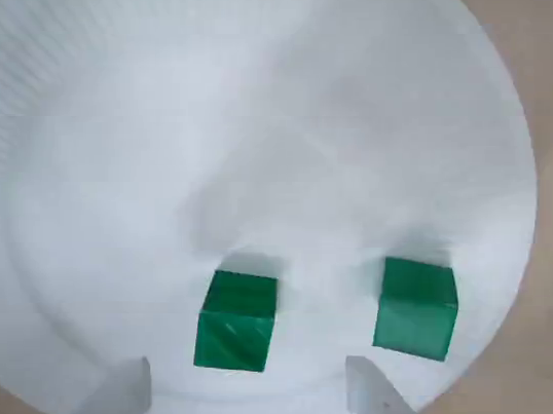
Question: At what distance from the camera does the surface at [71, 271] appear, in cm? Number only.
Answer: 12.3

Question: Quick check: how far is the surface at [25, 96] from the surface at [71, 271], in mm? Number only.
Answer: 59

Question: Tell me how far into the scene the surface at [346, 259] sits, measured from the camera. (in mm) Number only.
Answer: 127

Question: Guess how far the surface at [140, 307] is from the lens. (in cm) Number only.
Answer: 13.1

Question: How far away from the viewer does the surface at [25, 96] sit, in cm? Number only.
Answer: 10.2

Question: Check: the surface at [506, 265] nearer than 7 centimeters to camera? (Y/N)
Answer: N

